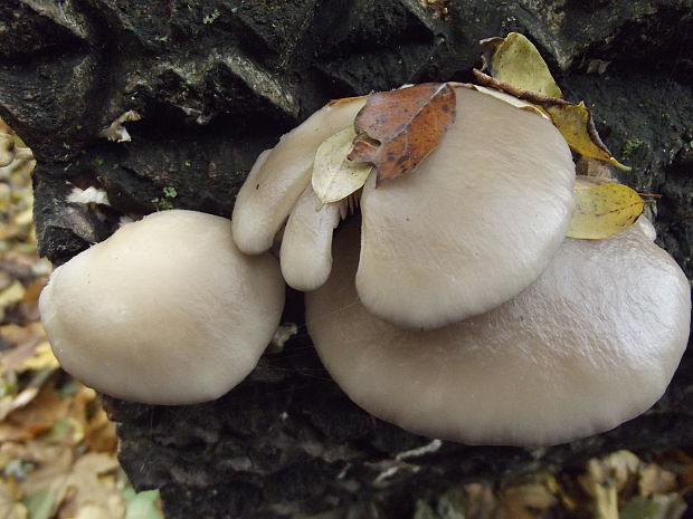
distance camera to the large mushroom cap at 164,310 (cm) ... 20.5
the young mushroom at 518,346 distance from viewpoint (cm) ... 20.3
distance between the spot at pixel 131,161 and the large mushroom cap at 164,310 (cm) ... 7.0
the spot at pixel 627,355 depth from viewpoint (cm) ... 20.1
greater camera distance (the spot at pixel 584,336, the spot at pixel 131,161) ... spot at pixel 131,161
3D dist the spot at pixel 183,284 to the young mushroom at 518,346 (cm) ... 10.0
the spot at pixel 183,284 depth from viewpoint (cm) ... 20.8
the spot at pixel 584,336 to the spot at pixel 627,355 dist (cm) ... 1.3
